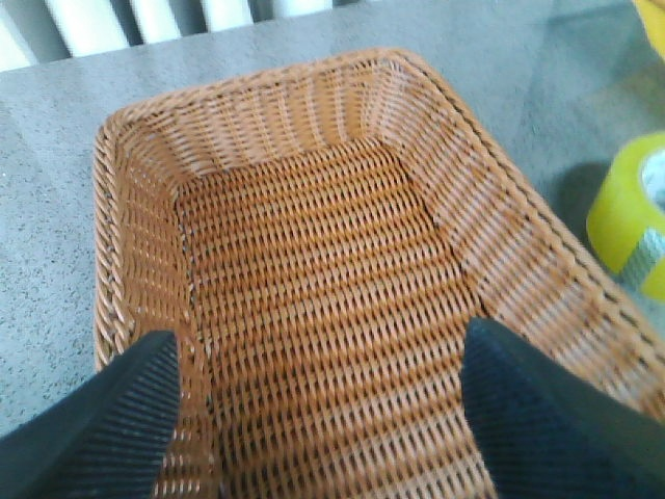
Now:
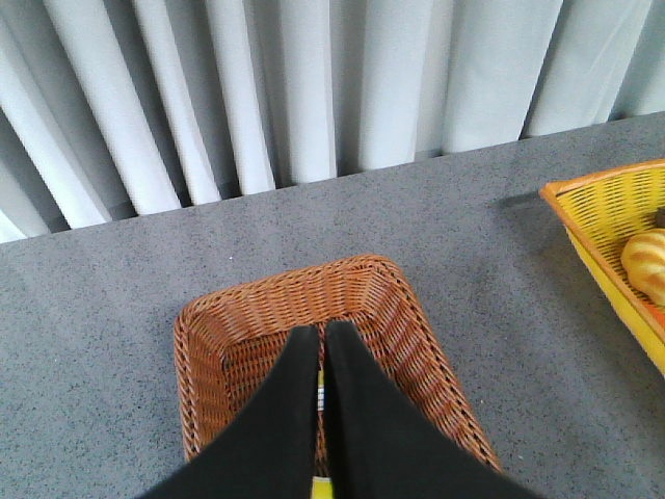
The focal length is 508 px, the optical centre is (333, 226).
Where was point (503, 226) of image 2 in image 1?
[558, 44]
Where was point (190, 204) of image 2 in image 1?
[140, 42]
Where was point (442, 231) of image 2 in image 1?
[475, 54]
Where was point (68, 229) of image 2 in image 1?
out of view
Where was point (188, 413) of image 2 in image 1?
[106, 234]
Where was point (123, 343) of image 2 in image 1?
[38, 189]
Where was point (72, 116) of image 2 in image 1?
out of view
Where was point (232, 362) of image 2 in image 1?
[188, 199]
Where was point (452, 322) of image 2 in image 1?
hidden
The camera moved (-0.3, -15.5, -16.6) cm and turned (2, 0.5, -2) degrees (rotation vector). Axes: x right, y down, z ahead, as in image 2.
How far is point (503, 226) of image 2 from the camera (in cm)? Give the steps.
Match in image 1: (558, 44)
Lens distortion: small
With the camera's turn undone = (558, 44) rotated by (-2, -0.5, 2) degrees = (556, 72)
Parallax in y = 72 - 226 = -154 px
Pixels from centre = 72 - 226 = -154 px
Depth = (focal length * move down - pixels from centre * move ahead) / parallax = (508 * (-15.5) - (-154) * (-16.6)) / (-154) = (-7874 - 2556.4) / (-154) = -10430.4 / (-154) = 67.7 cm
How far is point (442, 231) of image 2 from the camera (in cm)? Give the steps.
Match in image 1: (475, 54)
Lens distortion: small
With the camera's turn undone = (475, 54) rotated by (-2, -0.5, 2) degrees = (474, 79)
Parallax in y = 79 - 231 = -152 px
Pixels from centre = 79 - 226 = -147 px
Depth = (focal length * move down - pixels from centre * move ahead) / parallax = (508 * (-15.5) - (-147) * (-16.6)) / (-152) = (-7874 - 2440.2) / (-152) = -10314.2 / (-152) = 67.9 cm
